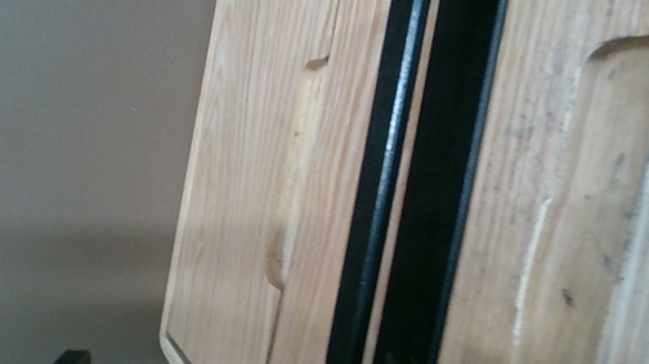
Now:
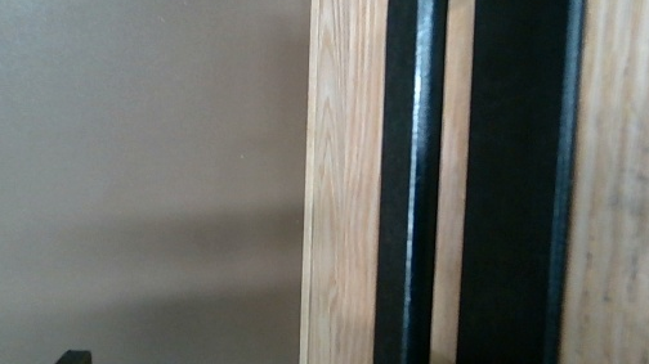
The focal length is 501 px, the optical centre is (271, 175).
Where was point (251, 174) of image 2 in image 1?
[141, 127]
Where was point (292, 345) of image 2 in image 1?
[158, 298]
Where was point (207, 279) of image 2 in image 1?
[82, 221]
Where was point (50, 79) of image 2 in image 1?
out of view
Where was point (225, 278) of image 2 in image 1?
[101, 223]
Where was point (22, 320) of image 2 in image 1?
out of view
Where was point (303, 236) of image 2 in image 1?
[182, 194]
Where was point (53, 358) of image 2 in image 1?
out of view
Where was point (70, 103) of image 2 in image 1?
out of view
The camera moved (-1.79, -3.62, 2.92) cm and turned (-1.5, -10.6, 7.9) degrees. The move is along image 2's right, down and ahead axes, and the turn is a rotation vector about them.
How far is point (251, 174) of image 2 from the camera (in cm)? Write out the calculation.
Match in image 1: (141, 127)
Lens distortion: small
With the camera's turn undone = (141, 127) rotated by (1.5, 10.6, -7.9) degrees = (230, 127)
Disparity in y = 127 − 174 = -47 px
Pixels from centre = 127 − 175 = -48 px
Depth = (focal length × move down − pixels from centre × move ahead) ÷ disparity = (501 × (-3.62) − (-48) × 2.92) ÷ (-47) = (-1813.62 − (-140.16)) ÷ (-47) = -1673.46 ÷ (-47) = 35.6 cm
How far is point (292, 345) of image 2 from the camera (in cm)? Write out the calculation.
Match in image 1: (158, 298)
Lens distortion: small
With the camera's turn undone = (158, 298) rotated by (1.5, 10.6, -7.9) degrees = (269, 289)
Disparity in y = 289 − 345 = -56 px
Pixels from centre = 289 − 175 = 114 px
Depth = (focal length × move down − pixels from centre × move ahead) ÷ disparity = (501 × (-3.62) − 114 × 2.92) ÷ (-56) = (-1813.62 − 332.88) ÷ (-56) = -2146.5 ÷ (-56) = 38.3 cm
